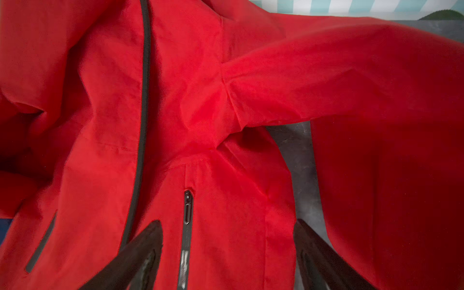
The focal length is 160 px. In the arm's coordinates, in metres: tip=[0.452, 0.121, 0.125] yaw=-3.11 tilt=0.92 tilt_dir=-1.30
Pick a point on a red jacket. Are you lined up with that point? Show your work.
Red jacket: pixel (247, 68)
Spot straight below the gripper: (253, 226)
Error right in the image ≈ 0.015 m (as if seen from straight overhead; perspective puts the point's pixel left of the landing spot)
Error up in the image ≈ 0.122 m
Image right, in the arm's axes = (cos(yaw), sin(yaw)) = (cos(-3.11), sin(-3.11)) = (-1.000, -0.032)
Image up, in the arm's axes = (-sin(yaw), cos(yaw)) = (0.032, -1.000)
Move = error right × image right + error up × image up = 0.015 × (-1.000, -0.032) + 0.122 × (0.032, -1.000) = (-0.011, -0.122) m
Goal = tip + move = (0.452, 0.121) + (-0.011, -0.122) = (0.441, -0.001) m
Length of the move = √((-0.011)² + (-0.122)²) = 0.122 m
Lined up (within 0.02 m)? 0.122 ≥ 0.02, so no
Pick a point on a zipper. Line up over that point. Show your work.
Zipper: pixel (187, 193)
Spot straight below the gripper: (253, 226)
Error right in the image ≈ -0.084 m
Error up in the image ≈ 0.034 m
Image right, in the arm's axes = (cos(yaw), sin(yaw)) = (cos(-3.11), sin(-3.11)) = (-1.000, -0.032)
Image up, in the arm's axes = (-sin(yaw), cos(yaw)) = (0.032, -1.000)
Move = error right × image right + error up × image up = -0.084 × (-1.000, -0.032) + 0.034 × (0.032, -1.000) = (0.085, -0.031) m
Goal = tip + move = (0.452, 0.121) + (0.085, -0.031) = (0.537, 0.090) m
Length of the move = √(0.085² + (-0.031)²) = 0.090 m
Lined up to begin with (within 0.02 m)? 0.090 ≥ 0.02, so no
